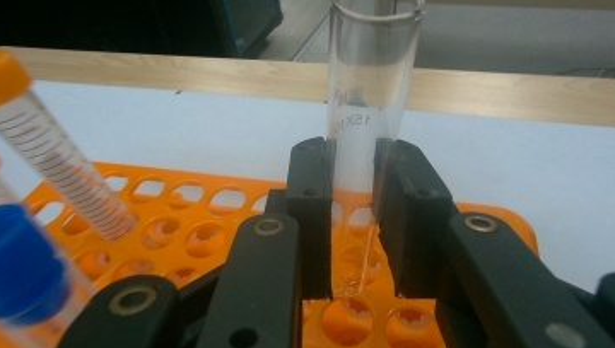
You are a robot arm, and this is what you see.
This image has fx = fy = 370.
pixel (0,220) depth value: 0.068 metres
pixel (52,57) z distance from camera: 0.504 metres
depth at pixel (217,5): 1.392 metres
